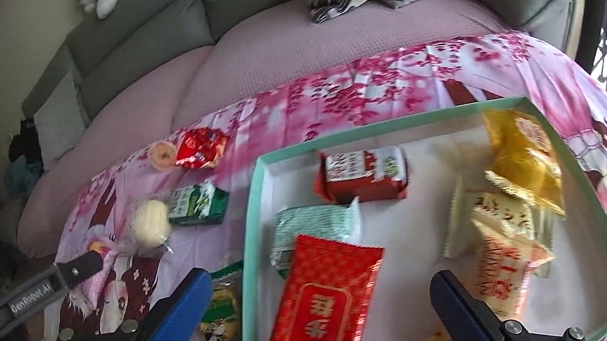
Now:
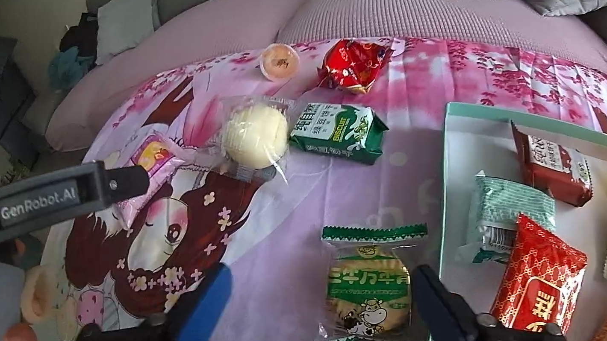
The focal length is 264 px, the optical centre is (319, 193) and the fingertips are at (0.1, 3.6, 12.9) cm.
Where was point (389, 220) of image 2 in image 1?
[230, 261]
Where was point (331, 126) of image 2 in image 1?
[187, 205]
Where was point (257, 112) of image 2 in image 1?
[143, 209]
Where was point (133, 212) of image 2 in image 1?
[95, 295]
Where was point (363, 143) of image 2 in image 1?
[206, 211]
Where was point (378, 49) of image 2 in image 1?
[209, 131]
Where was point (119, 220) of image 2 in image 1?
[88, 304]
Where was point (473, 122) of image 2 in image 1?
[287, 162]
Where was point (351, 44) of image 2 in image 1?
[194, 132]
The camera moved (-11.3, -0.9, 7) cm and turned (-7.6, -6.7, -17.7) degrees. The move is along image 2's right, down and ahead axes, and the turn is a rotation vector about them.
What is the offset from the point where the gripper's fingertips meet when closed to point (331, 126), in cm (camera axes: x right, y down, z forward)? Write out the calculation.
Same point in image 1: (187, 205)
Lens distortion: too large to triangulate
Depth ≈ 19.9 cm
Right of the camera ≈ 1.0 cm
Down from the camera ≈ -5.2 cm
From the fingertips = (right, down, depth) − fingertips = (1.0, -5.2, 19.9) − (0.1, 3.6, 12.9) = (0.9, -8.8, 7.0) cm
Between the fingers? no
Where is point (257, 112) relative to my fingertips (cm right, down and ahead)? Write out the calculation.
Same point in image 1: (143, 209)
Lens distortion: too large to triangulate
Depth ≈ 20.4 cm
Right of the camera ≈ -5.1 cm
Down from the camera ≈ -6.6 cm
From the fingertips = (right, down, depth) − fingertips = (-5.1, -6.6, 20.4) − (0.1, 3.6, 12.9) = (-5.2, -10.2, 7.5) cm
Between the fingers? no
